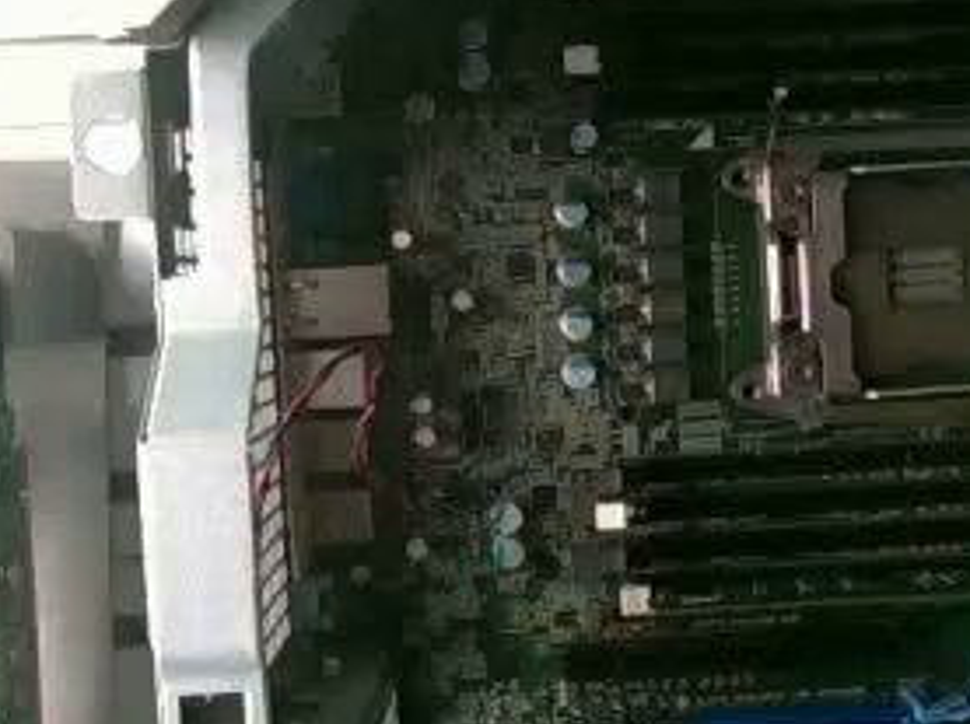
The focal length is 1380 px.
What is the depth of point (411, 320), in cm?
35.8
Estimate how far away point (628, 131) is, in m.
0.358
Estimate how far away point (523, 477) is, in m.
0.361
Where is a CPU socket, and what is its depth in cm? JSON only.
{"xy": [926, 253], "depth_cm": 36.0}
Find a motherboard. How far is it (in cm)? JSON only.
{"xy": [894, 393], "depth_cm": 35.9}
